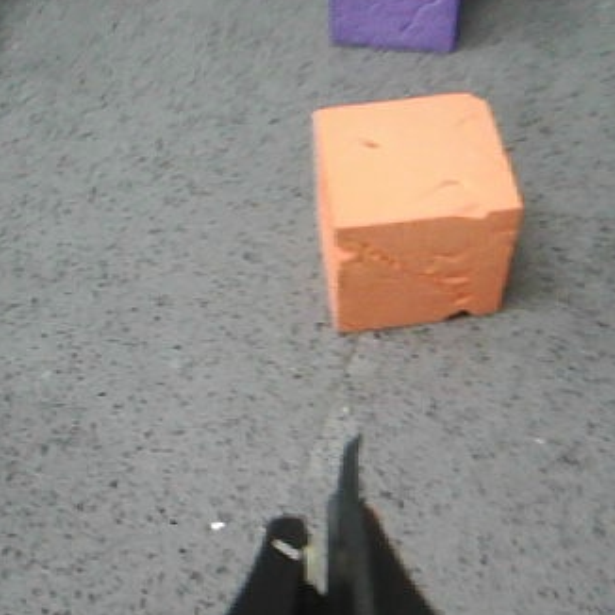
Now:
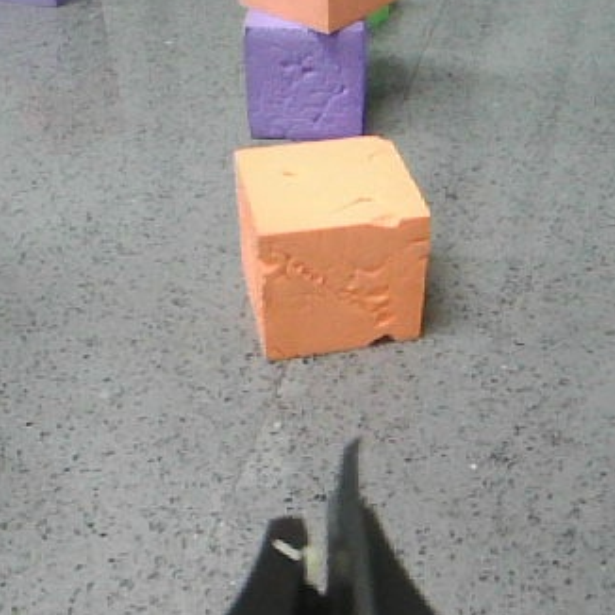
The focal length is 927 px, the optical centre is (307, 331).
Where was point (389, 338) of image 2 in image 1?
[465, 313]
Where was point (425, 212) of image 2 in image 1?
[513, 200]
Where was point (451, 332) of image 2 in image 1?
[531, 307]
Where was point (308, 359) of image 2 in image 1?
[380, 333]
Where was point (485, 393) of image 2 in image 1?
[561, 382]
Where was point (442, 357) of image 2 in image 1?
[519, 337]
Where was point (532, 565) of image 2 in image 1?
[593, 582]
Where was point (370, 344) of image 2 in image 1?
[445, 319]
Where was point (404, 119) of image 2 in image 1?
[501, 23]
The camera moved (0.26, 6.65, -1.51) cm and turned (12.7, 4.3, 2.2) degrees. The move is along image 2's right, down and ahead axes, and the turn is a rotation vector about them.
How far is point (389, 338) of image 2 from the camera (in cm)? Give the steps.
Match in image 1: (465, 313)
Lens distortion: small
Corrected for the turn = (465, 313) rotated by (-12.7, -4.3, -2.2) degrees = (400, 515)
Parallax in y = 515 − 338 = 177 px
Pixels from centre = 515 − 331 = 184 px
Depth = (focal length × move down − pixels from centre × move ahead) / parallax = (927 × 6.65 − 184 × (-1.51)) / 177 = (6164.55 − (-277.84)) / 177 = 6442.39 / 177 = 36.4 cm
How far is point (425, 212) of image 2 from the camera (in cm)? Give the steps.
Match in image 1: (513, 200)
Lens distortion: small
Corrected for the turn = (513, 200) rotated by (-12.7, -4.3, -2.2) degrees = (438, 401)
Parallax in y = 401 − 212 = 189 px
Pixels from centre = 401 − 331 = 70 px
Depth = (focal length × move down − pixels from centre × move ahead) / parallax = (927 × 6.65 − 70 × (-1.51)) / 189 = (6164.55 − (-105.7)) / 189 = 6270.25 / 189 = 33.2 cm
